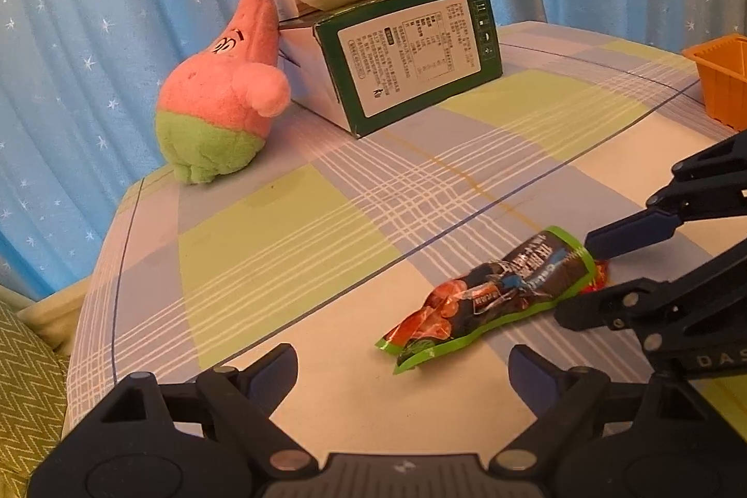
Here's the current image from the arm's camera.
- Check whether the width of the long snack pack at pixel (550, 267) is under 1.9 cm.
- no
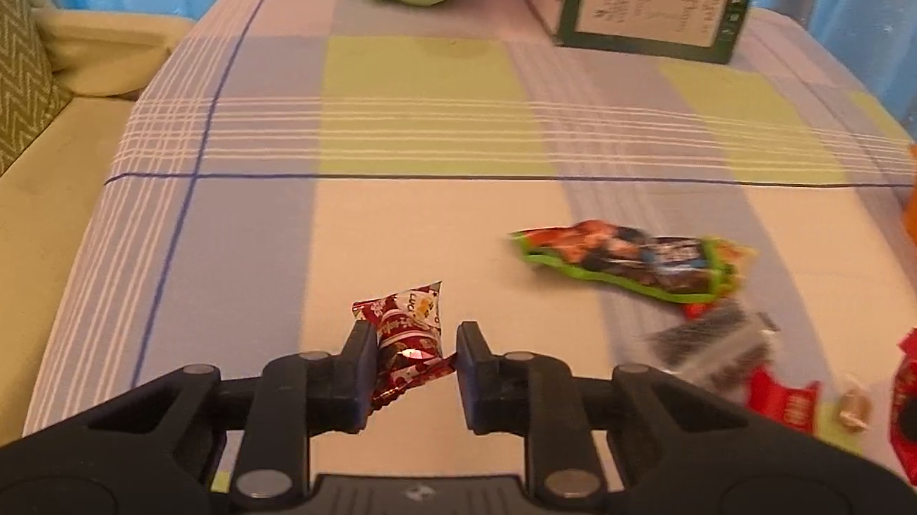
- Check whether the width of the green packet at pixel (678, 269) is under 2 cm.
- no
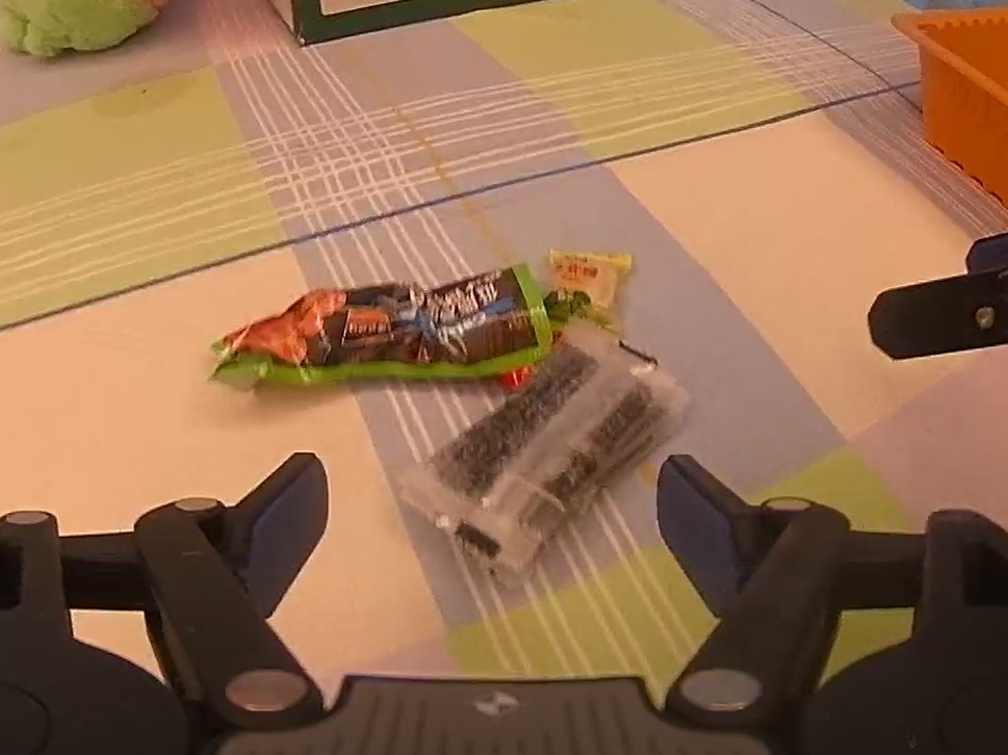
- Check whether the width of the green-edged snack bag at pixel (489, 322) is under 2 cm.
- no
